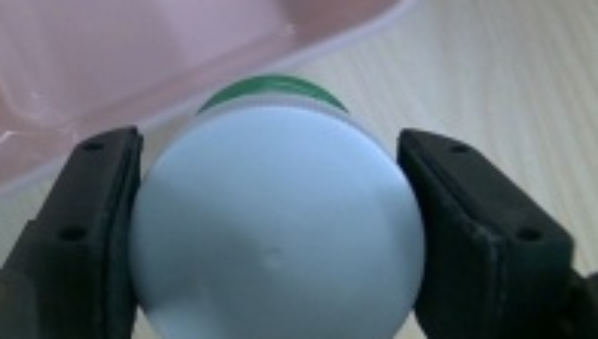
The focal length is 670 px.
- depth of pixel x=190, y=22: 27.7 centimeters
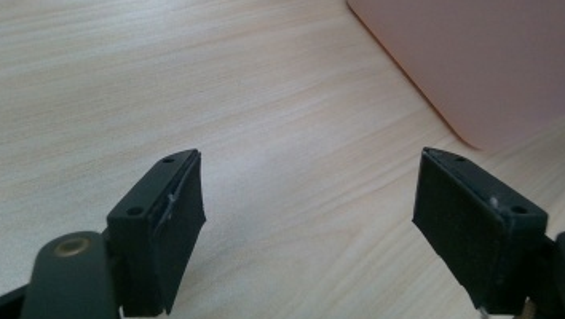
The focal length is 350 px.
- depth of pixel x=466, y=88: 19.9 centimeters
